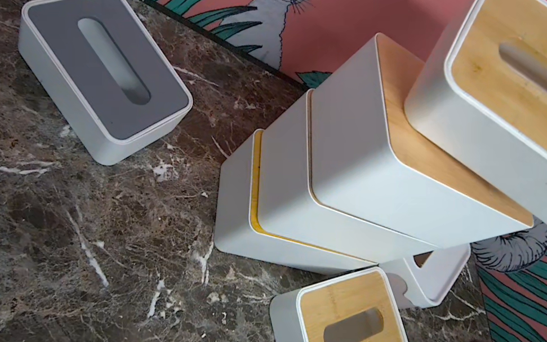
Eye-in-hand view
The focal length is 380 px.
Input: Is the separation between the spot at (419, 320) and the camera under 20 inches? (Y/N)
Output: N
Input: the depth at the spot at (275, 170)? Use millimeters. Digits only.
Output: 422
